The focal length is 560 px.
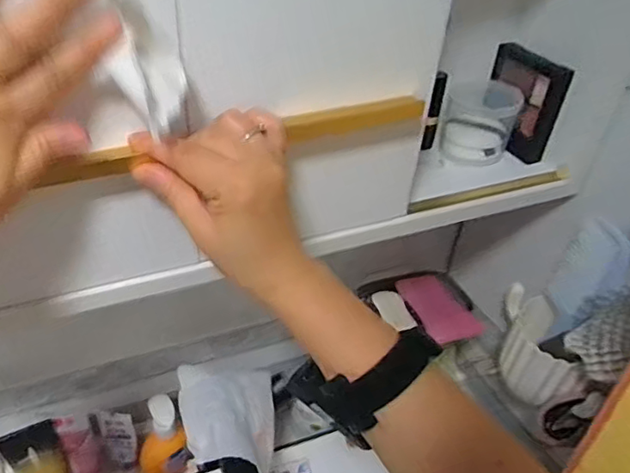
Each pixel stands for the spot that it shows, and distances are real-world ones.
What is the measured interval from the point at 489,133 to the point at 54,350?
526 millimetres

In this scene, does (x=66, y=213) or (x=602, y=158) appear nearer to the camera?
(x=66, y=213)

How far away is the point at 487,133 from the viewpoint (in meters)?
0.537

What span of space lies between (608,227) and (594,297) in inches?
2.61

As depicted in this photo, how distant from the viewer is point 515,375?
56.9 cm

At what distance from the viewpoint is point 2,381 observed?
0.576 meters

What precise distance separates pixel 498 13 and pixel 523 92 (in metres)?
0.078

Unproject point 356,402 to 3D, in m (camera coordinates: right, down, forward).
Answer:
(0.023, 0.096, 0.321)

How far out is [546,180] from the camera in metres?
0.533

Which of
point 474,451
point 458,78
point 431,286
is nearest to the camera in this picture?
point 474,451

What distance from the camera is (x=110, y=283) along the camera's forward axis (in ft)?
1.270

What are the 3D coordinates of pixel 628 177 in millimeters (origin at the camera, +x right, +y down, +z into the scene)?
(247, -44, 491)

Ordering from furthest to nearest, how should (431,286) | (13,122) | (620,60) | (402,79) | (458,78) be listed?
(431,286)
(458,78)
(620,60)
(402,79)
(13,122)

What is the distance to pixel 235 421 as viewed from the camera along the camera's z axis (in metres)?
0.506

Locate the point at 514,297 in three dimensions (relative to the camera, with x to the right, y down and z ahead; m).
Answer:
(0.200, 0.065, 0.599)

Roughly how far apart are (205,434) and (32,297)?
0.226m

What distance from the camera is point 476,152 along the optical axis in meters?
0.537

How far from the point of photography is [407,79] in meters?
0.411

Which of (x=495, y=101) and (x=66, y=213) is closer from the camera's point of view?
(x=66, y=213)

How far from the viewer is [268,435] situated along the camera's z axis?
1.851ft

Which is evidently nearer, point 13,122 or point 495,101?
point 13,122

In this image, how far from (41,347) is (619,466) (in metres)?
0.597

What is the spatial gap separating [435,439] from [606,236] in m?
0.275
